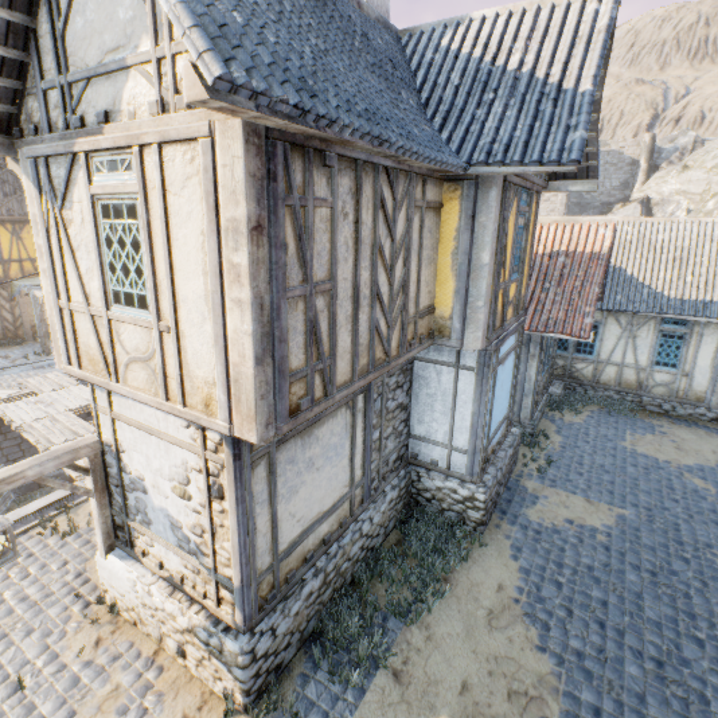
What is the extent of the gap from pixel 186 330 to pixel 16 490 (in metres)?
15.1

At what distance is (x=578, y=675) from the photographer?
6.40m

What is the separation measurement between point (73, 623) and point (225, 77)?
8188 millimetres

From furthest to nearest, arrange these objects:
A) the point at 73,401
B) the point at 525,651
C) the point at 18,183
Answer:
the point at 18,183 > the point at 73,401 > the point at 525,651

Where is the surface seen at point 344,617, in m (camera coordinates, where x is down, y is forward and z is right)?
(4.12, 7.06, -0.23)

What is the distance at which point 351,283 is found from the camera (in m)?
5.28

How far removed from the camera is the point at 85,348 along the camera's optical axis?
18.8 ft

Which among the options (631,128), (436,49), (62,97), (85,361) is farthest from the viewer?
(631,128)

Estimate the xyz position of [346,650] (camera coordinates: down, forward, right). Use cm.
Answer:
(435, 664, -20)

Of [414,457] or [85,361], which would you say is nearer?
[85,361]

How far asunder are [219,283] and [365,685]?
5830 millimetres

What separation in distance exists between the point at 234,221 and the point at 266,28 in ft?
5.48

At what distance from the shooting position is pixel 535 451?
1239 cm

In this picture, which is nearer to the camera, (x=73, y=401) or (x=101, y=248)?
(x=101, y=248)

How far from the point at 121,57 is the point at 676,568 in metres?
11.7

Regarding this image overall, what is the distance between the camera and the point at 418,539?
8744 millimetres

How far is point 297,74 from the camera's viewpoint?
353cm

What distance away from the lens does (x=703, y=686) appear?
632cm

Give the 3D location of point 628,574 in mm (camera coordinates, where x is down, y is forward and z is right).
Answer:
(3962, 8201, 4966)

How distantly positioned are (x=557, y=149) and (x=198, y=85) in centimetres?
517

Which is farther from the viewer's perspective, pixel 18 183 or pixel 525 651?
pixel 18 183

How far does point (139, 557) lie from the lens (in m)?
6.76

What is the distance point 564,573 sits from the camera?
818cm
